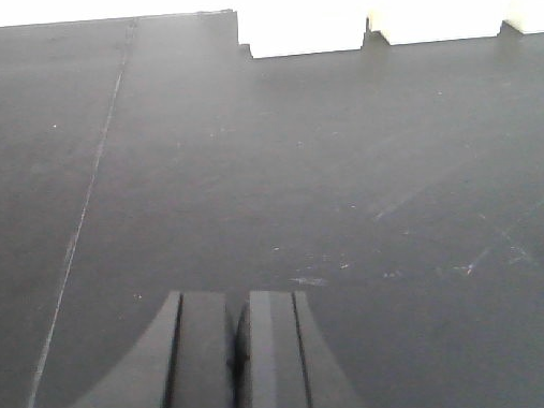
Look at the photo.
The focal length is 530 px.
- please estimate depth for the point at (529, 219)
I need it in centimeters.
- Looks like 35.2 cm.
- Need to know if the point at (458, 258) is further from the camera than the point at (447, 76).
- No
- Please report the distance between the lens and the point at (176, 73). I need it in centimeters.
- 58.0 cm.
